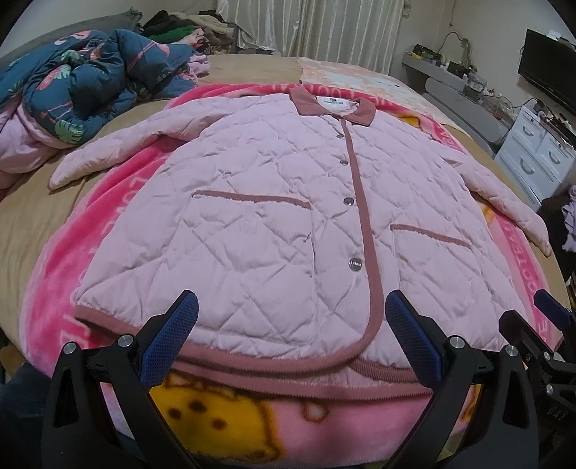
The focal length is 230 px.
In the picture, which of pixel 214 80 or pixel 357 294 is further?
pixel 214 80

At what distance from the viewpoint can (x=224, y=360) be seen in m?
0.147

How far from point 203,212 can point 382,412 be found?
0.269 metres

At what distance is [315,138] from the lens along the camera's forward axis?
0.391 meters

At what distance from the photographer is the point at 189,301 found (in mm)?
100

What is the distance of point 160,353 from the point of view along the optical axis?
68 mm

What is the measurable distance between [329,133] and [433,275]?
12.83 inches

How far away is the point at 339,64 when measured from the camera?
1.252 metres

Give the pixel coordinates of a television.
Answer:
[554, 79]

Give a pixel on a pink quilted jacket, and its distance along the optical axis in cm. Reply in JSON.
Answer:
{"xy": [276, 224], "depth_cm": 22.9}

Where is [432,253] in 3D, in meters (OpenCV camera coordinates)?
(0.166, 0.022, 0.226)

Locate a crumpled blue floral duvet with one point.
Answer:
(86, 86)

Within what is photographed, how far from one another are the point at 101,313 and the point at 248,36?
2793 millimetres

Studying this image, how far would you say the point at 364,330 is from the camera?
162mm

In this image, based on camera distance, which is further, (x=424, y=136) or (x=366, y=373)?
(x=424, y=136)

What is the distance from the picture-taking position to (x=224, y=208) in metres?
0.238

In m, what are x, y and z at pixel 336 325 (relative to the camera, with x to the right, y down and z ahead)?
(0.039, 0.073, 0.170)

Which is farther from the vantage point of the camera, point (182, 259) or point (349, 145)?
point (349, 145)

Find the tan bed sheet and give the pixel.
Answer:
(26,224)

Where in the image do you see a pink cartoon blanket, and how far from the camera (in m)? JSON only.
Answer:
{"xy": [116, 202], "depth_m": 0.270}

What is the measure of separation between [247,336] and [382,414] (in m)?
0.146

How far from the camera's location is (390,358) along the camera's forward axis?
0.501 ft
